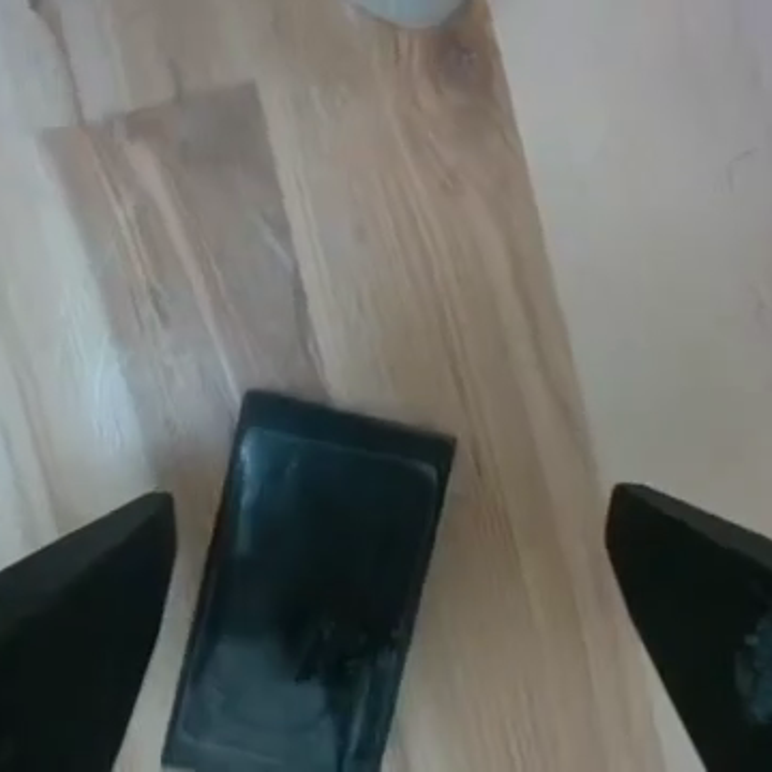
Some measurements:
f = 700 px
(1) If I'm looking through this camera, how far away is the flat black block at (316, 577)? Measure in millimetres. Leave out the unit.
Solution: 112
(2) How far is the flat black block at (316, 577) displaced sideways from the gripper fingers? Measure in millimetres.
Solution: left: 13
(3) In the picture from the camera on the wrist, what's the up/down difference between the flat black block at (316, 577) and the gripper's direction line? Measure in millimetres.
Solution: down: 11
